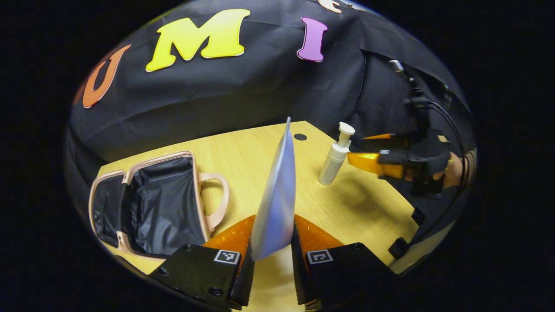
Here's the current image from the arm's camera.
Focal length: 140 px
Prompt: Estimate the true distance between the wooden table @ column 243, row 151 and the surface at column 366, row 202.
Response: 16.8 in

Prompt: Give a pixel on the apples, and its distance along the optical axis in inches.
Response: Can't see any apples

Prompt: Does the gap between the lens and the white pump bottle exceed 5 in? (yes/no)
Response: Yes

